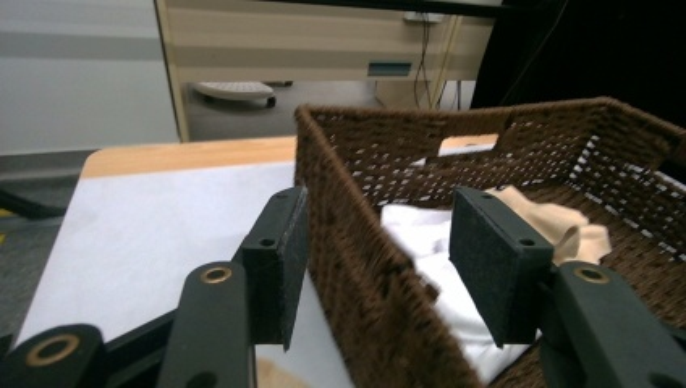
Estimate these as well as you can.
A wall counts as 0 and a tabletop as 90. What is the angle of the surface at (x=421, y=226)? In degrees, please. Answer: 70
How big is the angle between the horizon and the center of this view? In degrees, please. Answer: 34
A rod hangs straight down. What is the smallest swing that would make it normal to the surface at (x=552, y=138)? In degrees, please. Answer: 85
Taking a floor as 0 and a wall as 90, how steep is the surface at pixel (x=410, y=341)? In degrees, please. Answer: 87
